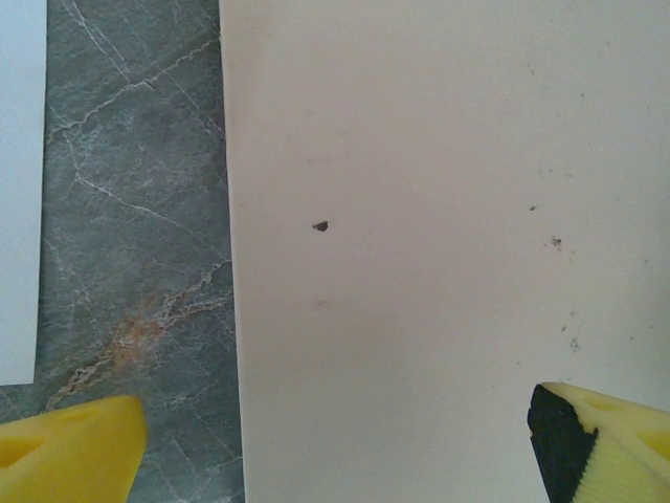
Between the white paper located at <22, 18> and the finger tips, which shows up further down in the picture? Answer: the finger tips
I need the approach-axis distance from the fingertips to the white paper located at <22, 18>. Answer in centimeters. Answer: 4.2
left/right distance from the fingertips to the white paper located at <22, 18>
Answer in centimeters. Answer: left by 7.5
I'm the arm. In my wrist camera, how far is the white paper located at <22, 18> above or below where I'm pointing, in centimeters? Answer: up by 8.0
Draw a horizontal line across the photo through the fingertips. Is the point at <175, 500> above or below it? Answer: below
